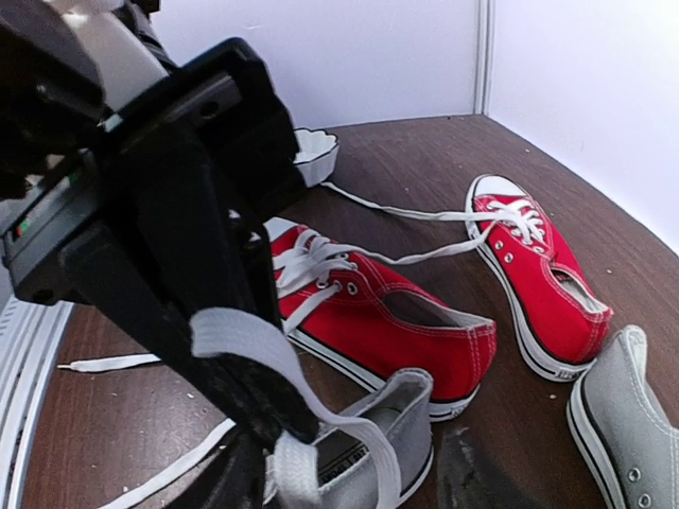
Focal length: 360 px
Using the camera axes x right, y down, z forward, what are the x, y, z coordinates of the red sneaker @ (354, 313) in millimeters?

(7, 43, 247)

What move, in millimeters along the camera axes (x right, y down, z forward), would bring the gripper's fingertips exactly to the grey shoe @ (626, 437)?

(158, 51, 49)

